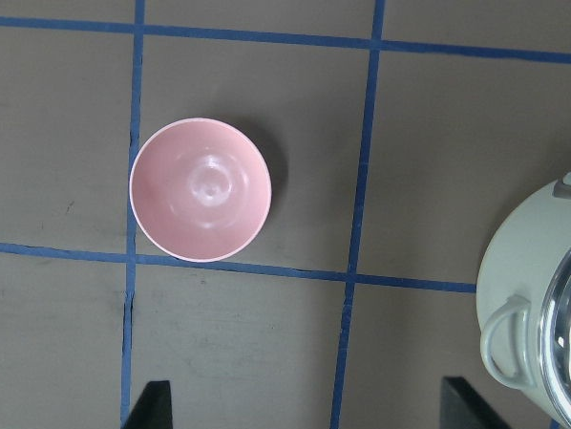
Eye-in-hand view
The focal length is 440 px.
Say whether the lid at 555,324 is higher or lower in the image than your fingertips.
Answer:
higher
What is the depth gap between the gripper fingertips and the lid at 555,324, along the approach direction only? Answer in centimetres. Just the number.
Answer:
17
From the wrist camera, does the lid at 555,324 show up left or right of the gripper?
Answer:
right
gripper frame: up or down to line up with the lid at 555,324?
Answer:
down
